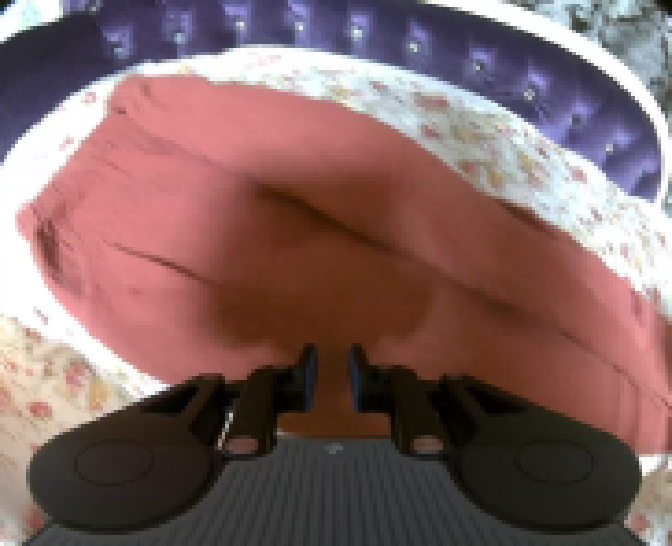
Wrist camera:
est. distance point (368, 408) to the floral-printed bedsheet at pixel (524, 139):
44.0 centimeters
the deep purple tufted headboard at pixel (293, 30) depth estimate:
37.9 centimeters
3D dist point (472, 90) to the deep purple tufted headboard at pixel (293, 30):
29.8 centimeters
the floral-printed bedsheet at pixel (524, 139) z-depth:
35.4 centimeters
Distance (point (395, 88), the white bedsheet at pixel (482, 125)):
12.5 centimeters
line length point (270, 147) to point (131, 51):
45.2 centimeters
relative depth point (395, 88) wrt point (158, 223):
15.4 centimeters
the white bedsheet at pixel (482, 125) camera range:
34.0 centimeters
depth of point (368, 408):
9.8 centimeters
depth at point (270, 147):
19.1 centimeters
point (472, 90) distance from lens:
38.7 centimeters
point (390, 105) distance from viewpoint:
32.3 centimeters
